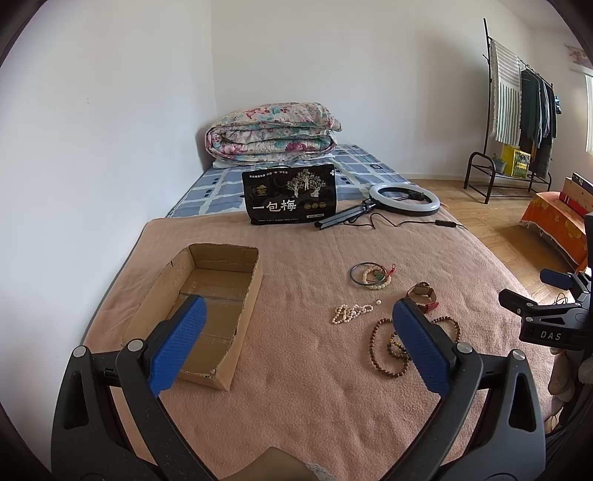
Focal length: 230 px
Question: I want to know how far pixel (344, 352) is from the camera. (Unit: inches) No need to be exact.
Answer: 12

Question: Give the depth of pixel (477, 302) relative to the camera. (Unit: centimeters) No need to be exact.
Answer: 33

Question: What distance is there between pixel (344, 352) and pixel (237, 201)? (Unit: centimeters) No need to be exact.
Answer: 62

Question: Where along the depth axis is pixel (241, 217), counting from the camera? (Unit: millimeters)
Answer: 654

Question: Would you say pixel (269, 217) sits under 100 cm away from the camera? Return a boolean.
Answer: true

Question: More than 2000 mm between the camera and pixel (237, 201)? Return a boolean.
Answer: false

